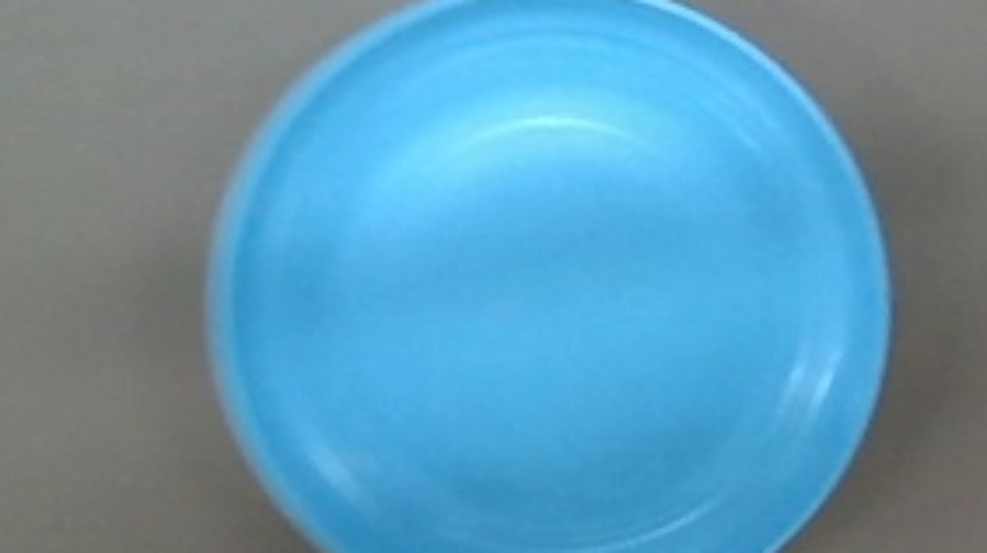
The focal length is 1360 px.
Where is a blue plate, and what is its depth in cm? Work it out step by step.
Pixel: (551, 292)
Edges: (211, 306), (887, 306)
Size in pixels = 887 - 211 = 676 px
True size: about 19.9 cm
Depth = focal length * true size / size in pixels = 1360 * 19.9 / 676 = 40.0 cm
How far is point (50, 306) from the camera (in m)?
0.41
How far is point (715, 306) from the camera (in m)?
0.42
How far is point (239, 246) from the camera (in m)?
0.39
